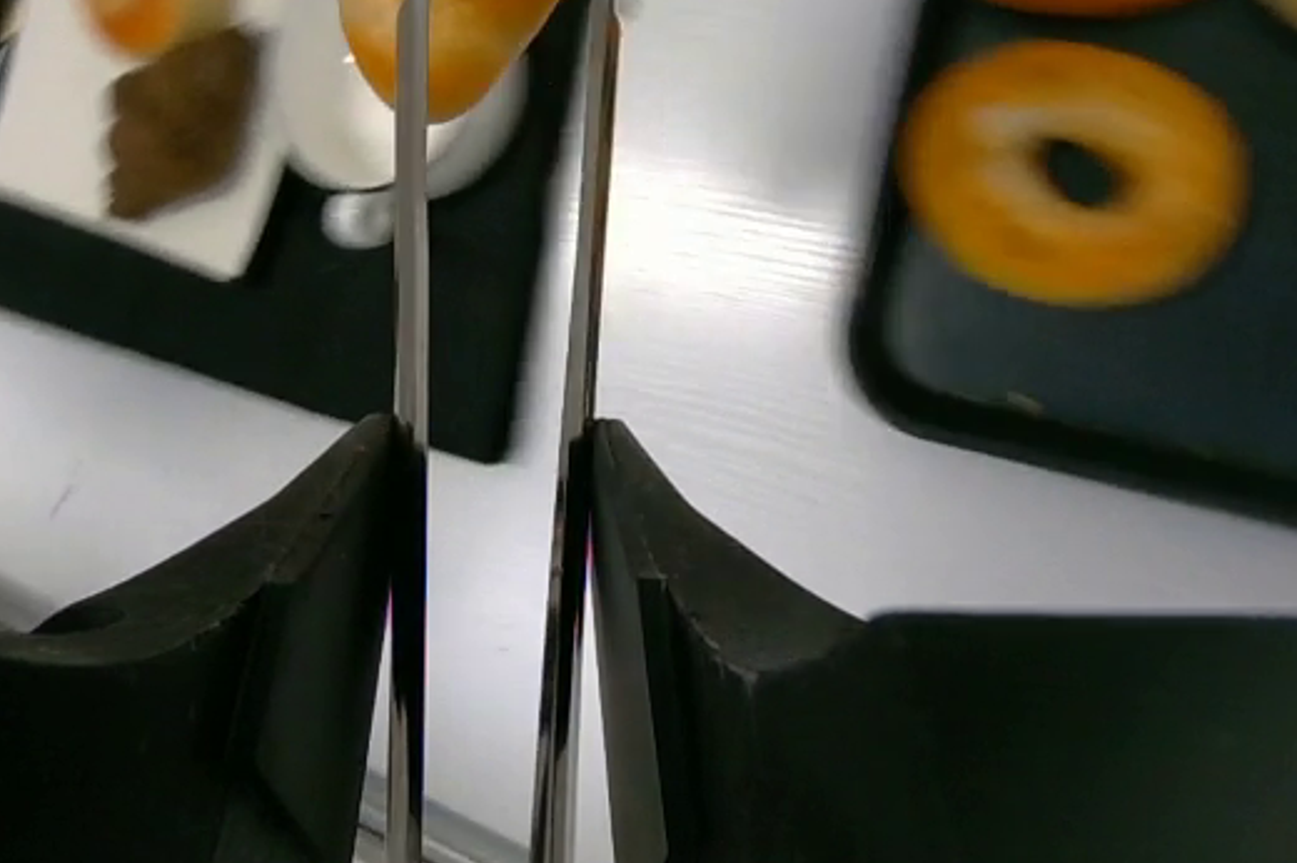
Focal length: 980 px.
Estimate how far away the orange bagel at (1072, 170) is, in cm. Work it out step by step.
Real span: about 8.5 cm
Endpoints: (1050, 303), (1093, 47)
Apparent span = sqrt((1093 - 1050)^2 + (303 - 47)^2) = 260 px
Depth = focal length * real span / apparent span = 980 * 8.5 / 260 = 32.0 cm
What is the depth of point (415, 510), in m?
0.143
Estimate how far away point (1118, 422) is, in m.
0.344
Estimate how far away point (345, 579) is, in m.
0.105
